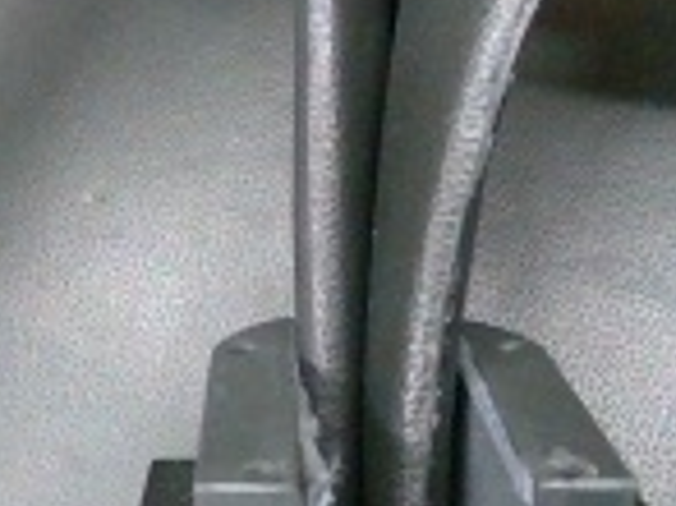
The real-world distance between pixel (x=163, y=62) and pixel (x=526, y=172) is approximately 57 millimetres.
Relative to the camera, pixel (x=397, y=425) sits at a depth of 91 millimetres.
Measured from the camera, pixel (x=2, y=112) is 155 millimetres away.
Judging by eye, pixel (x=259, y=80) is 150 millimetres from the camera.
